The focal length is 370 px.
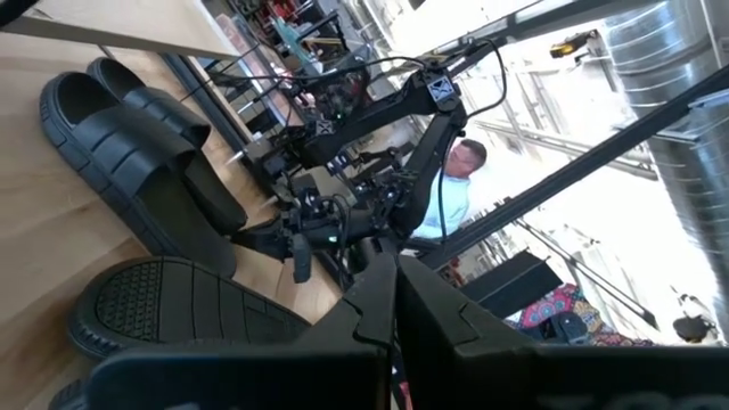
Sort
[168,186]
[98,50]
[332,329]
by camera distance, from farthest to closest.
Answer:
[98,50]
[168,186]
[332,329]

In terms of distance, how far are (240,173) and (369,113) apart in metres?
0.267

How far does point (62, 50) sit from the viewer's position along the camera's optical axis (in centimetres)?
41.2

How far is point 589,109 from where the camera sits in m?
3.569

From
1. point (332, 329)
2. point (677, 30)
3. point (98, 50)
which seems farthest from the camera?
point (677, 30)

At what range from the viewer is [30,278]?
241mm

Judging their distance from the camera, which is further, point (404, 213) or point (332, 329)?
point (404, 213)

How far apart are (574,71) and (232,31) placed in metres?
3.246

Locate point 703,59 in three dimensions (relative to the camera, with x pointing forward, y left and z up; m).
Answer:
(2.169, -1.997, 0.881)

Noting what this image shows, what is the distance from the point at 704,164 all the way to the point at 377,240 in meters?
2.798

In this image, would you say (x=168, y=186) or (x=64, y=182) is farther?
(x=168, y=186)

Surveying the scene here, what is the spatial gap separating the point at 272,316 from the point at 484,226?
0.535 m

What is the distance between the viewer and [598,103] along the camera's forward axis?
3416 mm

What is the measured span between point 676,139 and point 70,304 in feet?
10.139

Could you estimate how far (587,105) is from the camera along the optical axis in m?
3.572

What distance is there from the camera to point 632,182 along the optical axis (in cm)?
328.2

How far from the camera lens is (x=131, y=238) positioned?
341 mm

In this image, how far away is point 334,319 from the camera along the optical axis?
2.57 inches

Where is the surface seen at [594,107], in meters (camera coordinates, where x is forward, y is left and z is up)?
(3.490, -2.168, 0.960)

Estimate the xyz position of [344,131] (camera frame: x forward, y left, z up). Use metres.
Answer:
(0.708, 0.043, 0.147)

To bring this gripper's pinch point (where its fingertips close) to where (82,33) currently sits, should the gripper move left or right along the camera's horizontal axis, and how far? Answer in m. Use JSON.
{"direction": "left", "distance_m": 0.161}

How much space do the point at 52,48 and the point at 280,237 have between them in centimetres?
32.8

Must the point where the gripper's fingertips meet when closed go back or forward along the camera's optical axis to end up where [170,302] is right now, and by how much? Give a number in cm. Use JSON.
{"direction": "forward", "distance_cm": 15.9}

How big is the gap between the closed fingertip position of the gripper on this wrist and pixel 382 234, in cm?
43.4

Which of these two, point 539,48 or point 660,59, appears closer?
point 660,59

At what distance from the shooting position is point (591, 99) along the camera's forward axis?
11.416ft

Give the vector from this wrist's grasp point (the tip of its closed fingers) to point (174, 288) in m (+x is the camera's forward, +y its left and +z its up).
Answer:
(0.171, 0.157, -0.043)
